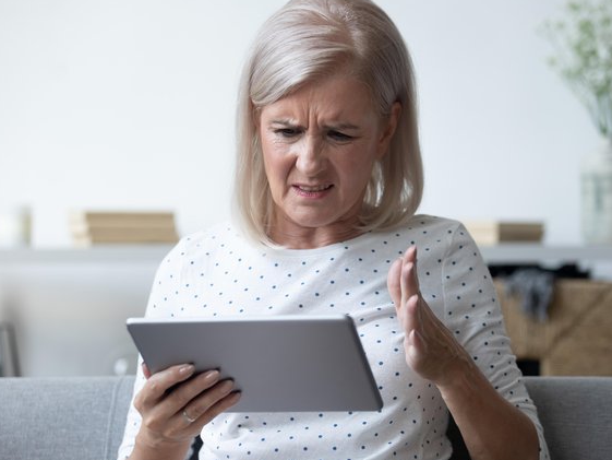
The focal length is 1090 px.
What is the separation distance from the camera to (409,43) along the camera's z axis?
3.79m

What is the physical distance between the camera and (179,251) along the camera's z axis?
1715 mm

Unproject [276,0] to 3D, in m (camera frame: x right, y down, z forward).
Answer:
(-0.10, -0.80, 3.81)

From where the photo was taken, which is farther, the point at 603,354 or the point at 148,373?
the point at 603,354

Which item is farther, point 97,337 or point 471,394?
point 97,337

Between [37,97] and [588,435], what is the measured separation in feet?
8.94

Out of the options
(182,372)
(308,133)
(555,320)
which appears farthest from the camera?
(555,320)

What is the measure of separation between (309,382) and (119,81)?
8.88 ft

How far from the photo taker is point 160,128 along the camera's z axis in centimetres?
385

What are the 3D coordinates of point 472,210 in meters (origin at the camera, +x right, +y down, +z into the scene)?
(0.58, -0.07, 3.83)

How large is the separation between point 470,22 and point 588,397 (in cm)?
240

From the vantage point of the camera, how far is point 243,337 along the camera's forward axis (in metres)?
1.26

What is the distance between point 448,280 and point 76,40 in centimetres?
259

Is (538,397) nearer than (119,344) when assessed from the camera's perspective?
Yes

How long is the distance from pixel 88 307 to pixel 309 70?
250 cm

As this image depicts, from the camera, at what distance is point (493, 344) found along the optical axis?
153cm

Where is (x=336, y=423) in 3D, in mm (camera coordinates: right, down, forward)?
(42, 266, 1507)

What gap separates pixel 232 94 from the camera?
386 cm

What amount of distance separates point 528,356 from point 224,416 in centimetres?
202

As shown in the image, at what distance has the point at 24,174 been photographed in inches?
151

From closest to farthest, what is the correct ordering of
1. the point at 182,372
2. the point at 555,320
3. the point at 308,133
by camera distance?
the point at 182,372 → the point at 308,133 → the point at 555,320

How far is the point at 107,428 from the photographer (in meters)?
1.71

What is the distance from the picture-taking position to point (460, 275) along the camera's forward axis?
1.59 m
